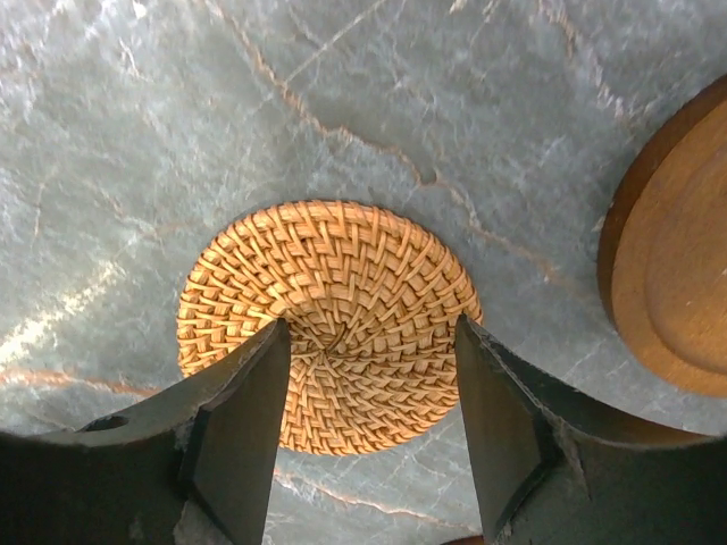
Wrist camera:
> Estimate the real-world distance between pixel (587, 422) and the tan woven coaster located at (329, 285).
88 mm
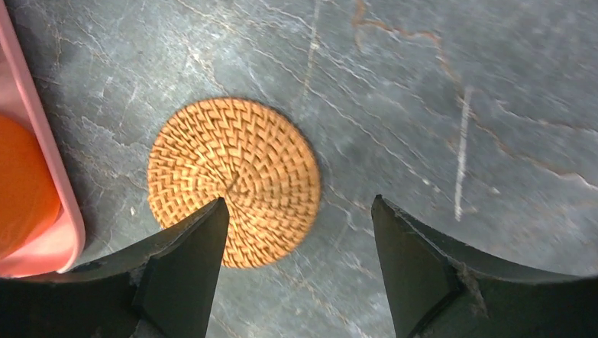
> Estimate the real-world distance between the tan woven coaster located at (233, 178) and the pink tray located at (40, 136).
105 mm
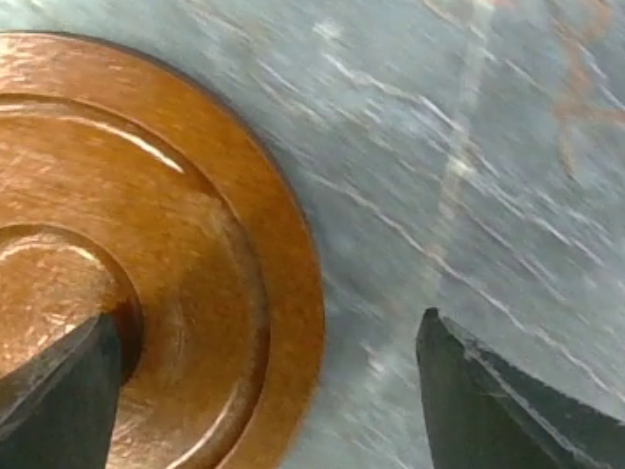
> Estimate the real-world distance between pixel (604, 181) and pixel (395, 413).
63 mm
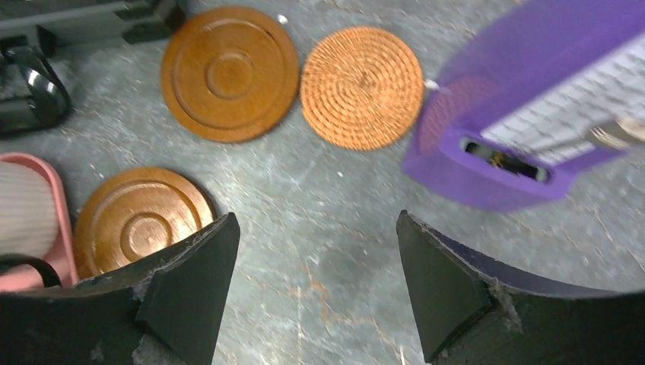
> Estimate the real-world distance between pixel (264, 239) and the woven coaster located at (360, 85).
142 mm
